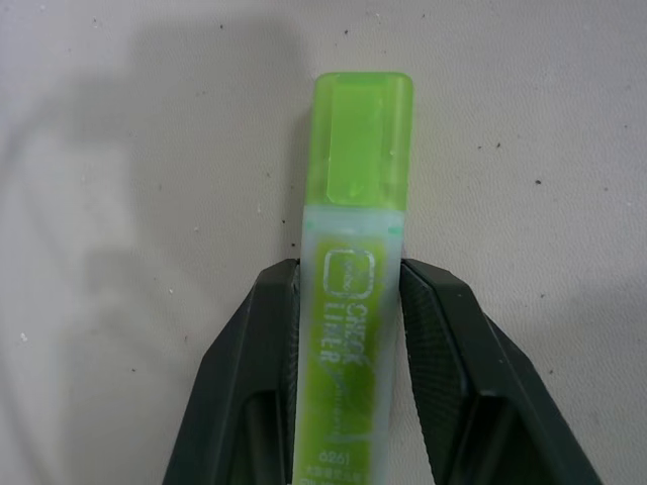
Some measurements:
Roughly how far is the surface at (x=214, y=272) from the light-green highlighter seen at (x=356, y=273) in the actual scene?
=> 4.4 cm.
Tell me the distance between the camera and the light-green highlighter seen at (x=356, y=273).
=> 9.1 cm.
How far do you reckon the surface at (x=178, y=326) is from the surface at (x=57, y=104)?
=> 8.4 cm.
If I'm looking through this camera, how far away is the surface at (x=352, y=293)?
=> 9.0 cm.
